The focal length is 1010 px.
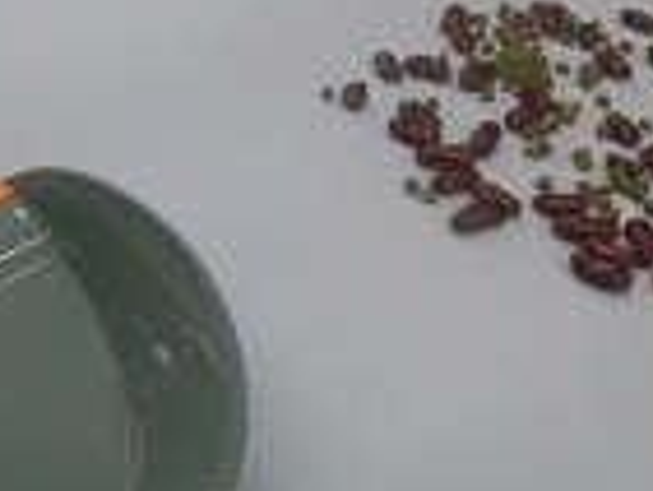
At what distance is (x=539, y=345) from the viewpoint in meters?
0.243

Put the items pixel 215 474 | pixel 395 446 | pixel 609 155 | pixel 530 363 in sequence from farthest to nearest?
pixel 609 155 > pixel 530 363 > pixel 395 446 > pixel 215 474

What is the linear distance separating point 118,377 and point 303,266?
6.1 cm

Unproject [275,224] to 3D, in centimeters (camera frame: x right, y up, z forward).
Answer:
(-1.4, 0.6, 27.2)

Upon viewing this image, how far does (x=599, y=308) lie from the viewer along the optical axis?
0.255 metres

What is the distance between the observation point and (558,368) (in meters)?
0.237

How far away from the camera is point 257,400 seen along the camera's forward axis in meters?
0.224

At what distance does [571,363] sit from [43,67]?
0.195 metres

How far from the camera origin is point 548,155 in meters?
0.306

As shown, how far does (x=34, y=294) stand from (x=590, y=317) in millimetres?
136

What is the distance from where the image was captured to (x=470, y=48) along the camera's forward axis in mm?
354

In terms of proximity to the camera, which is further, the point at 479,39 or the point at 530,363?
the point at 479,39

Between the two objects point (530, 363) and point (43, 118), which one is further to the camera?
point (43, 118)

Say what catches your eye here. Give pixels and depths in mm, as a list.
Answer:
- dustpan (53, 414): 213 mm
- beans (613, 136): 316 mm

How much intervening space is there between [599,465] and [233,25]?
8.32 inches

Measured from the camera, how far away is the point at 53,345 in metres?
0.228

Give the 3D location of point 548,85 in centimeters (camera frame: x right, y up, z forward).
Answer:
(7.4, 5.4, 33.8)

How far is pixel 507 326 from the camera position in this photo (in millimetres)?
247
